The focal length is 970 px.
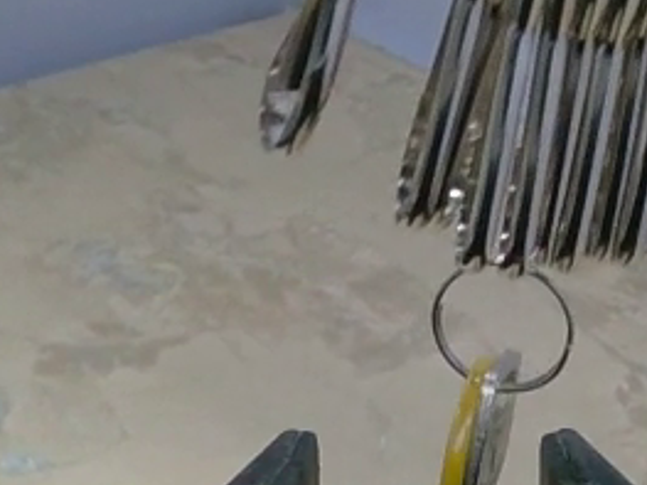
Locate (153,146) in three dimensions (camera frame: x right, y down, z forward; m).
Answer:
(-0.111, -0.062, 0.669)

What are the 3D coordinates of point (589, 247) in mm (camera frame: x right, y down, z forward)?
(31, 1, 111)

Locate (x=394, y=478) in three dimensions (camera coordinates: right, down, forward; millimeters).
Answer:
(32, 106, 428)

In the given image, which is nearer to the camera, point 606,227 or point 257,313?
point 606,227

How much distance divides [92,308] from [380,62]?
14.83 inches

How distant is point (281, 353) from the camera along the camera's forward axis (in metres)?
0.50

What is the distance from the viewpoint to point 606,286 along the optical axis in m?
0.56

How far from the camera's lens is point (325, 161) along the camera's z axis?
66.4 cm

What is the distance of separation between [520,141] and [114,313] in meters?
0.43

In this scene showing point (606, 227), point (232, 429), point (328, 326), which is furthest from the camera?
point (328, 326)

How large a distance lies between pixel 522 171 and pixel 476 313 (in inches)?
16.92

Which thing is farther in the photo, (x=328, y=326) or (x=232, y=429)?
(x=328, y=326)

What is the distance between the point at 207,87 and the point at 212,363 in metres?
0.31

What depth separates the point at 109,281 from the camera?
54.1cm

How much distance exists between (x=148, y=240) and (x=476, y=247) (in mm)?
476

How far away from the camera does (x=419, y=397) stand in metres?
0.47

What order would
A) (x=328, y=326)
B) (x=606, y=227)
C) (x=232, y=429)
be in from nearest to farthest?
(x=606, y=227)
(x=232, y=429)
(x=328, y=326)

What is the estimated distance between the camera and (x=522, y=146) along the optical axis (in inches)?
4.30

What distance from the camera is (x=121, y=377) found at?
47.7 centimetres

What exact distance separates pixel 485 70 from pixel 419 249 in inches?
18.74

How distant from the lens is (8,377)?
0.47 m

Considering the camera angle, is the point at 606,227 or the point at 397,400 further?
the point at 397,400

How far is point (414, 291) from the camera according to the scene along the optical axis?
0.55 metres
